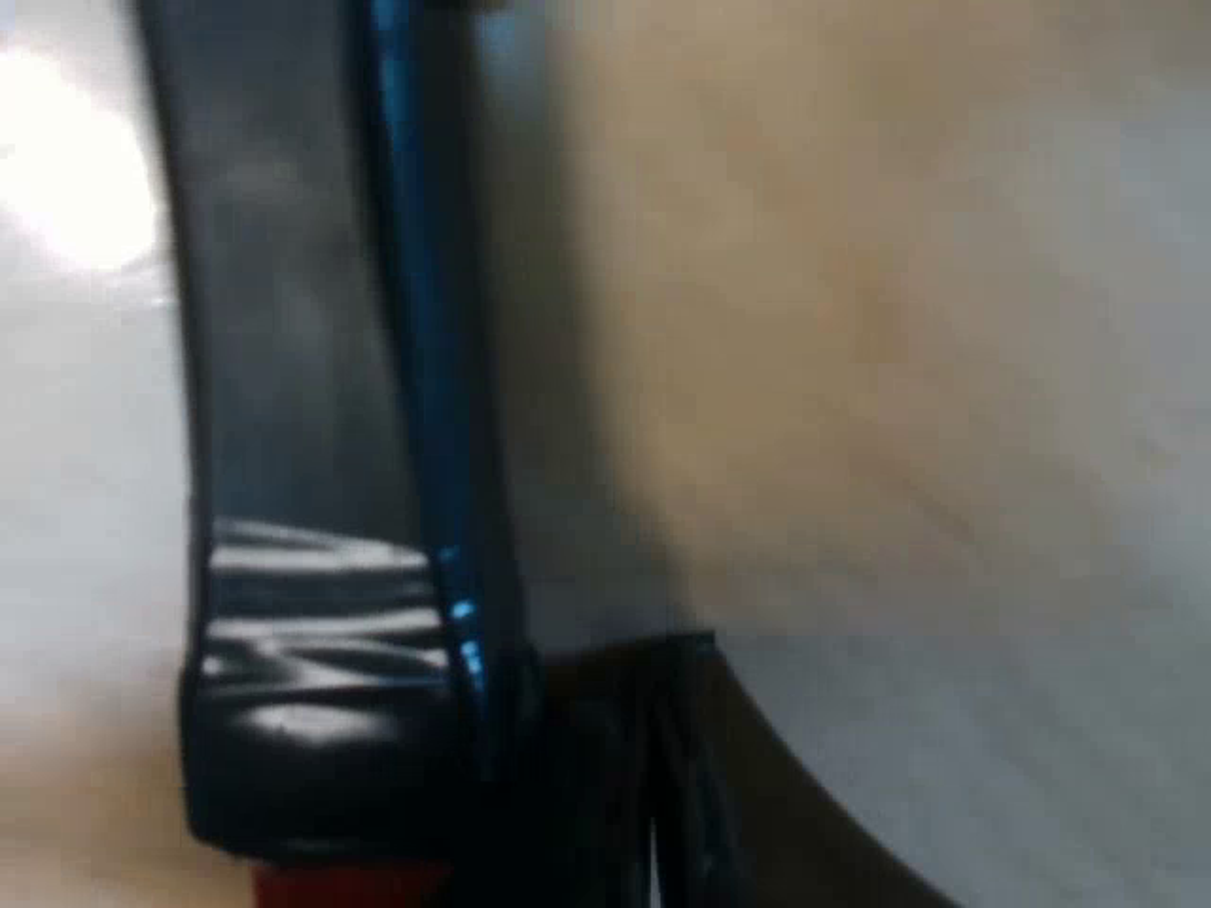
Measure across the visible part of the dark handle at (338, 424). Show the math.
True size ≈ 2.6 cm
Edge pixels: (190, 434), (494, 415)
Size in the image = sqrt((494 - 190)^2 + (434 - 415)^2) = 305 px
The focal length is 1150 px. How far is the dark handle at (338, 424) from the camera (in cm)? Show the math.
Depth = focal length * true size / size in the image = 1150 * 2.6 / 305 = 9.8 cm
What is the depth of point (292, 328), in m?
0.09
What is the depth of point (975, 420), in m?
0.11
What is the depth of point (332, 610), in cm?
9.1
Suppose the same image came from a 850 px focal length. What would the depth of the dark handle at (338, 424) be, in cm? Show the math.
Depth = focal length * true size / size in the image = 850 * 2.6 / 305 = 7.2 cm
